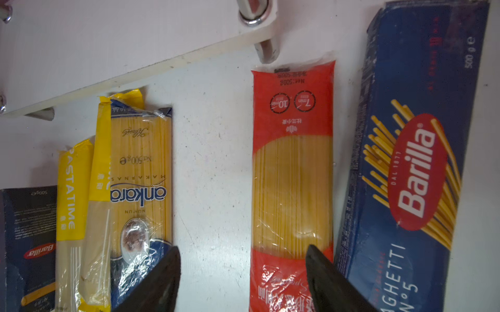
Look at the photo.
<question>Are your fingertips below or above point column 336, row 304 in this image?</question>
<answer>above</answer>
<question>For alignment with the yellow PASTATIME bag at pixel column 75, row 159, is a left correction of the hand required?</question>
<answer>yes</answer>
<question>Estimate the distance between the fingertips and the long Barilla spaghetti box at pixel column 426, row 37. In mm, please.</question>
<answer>about 207 millimeters</answer>
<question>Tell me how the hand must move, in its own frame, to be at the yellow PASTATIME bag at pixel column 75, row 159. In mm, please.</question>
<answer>left 269 millimeters / down 49 millimeters / forward 197 millimeters</answer>
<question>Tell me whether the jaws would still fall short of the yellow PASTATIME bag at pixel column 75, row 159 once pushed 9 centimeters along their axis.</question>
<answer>yes</answer>
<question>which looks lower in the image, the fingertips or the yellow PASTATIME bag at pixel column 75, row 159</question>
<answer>the fingertips</answer>
